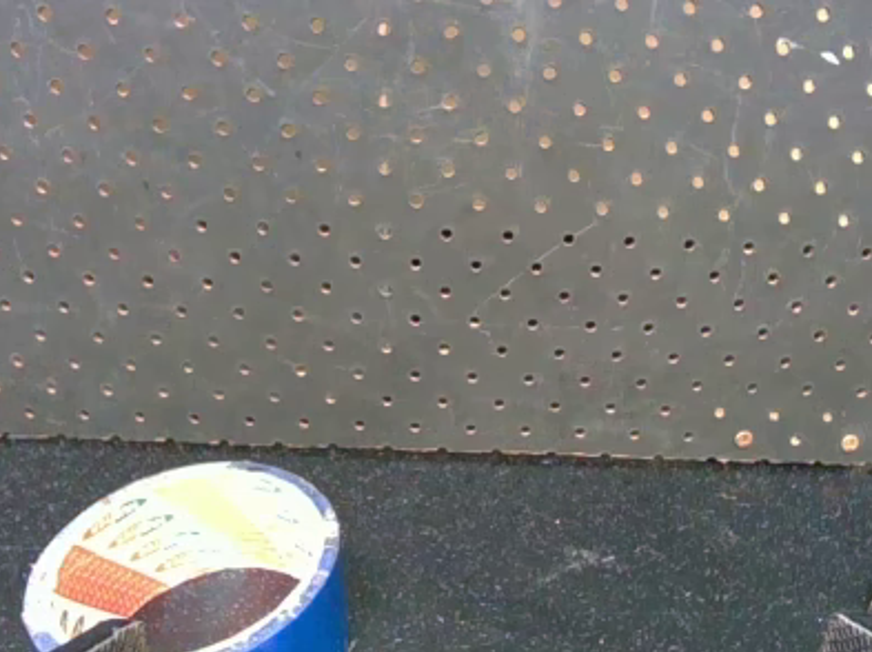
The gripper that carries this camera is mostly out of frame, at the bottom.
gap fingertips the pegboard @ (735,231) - 9.9 inches
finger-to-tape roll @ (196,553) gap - 8.0 inches
